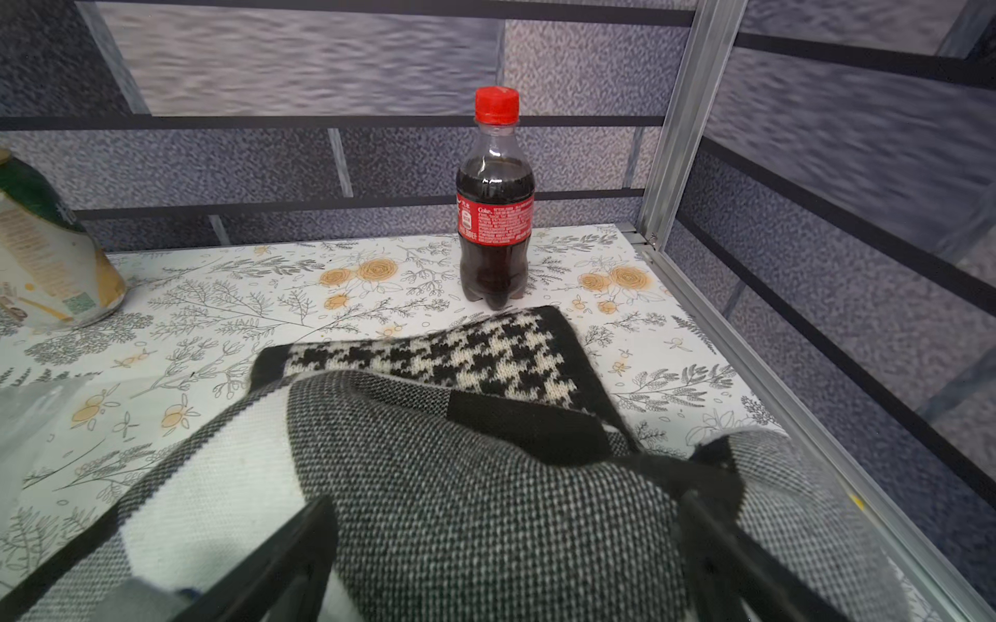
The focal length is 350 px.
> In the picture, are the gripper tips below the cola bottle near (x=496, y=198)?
Yes.
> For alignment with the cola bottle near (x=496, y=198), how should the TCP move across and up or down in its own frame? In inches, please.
Left by 0.3 in and up by 1.7 in.
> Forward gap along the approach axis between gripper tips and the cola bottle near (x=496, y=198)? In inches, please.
8.3 in.
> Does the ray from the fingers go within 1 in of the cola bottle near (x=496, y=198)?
No.
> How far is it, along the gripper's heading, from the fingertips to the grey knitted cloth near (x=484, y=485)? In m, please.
0.012 m.
